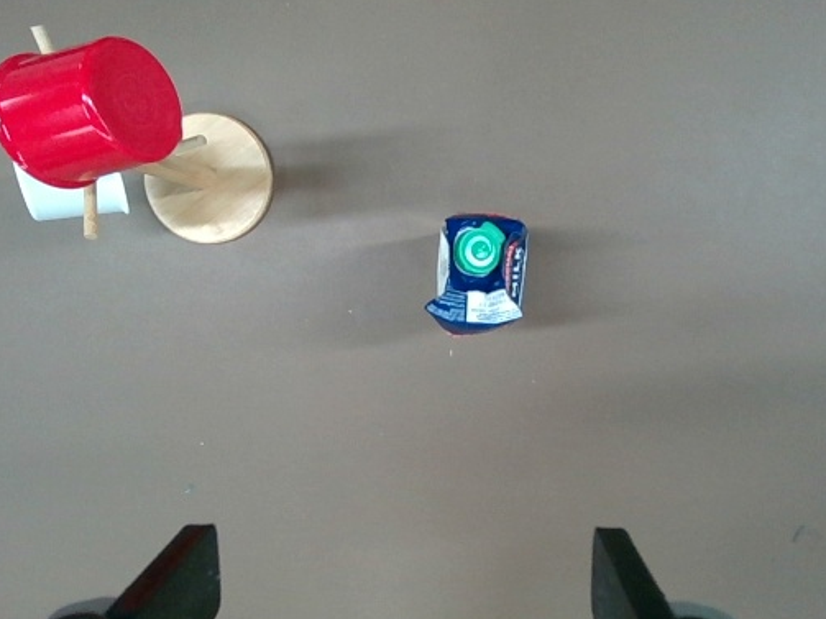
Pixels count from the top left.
Query: fingers to the dark-blue milk carton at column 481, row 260 how far
Result: 28.9 centimetres.
